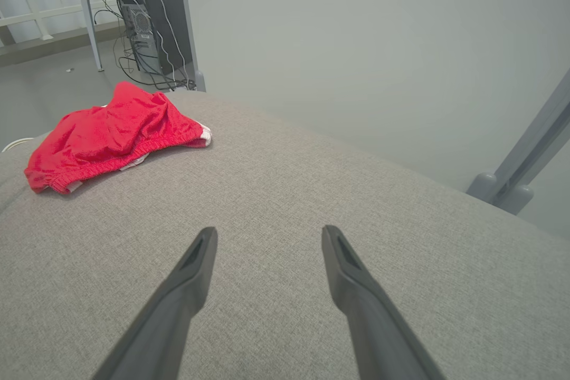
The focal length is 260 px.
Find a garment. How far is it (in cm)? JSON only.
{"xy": [114, 134], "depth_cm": 32.6}
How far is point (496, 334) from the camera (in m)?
0.188
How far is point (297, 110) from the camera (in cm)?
79.9
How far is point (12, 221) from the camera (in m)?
0.272
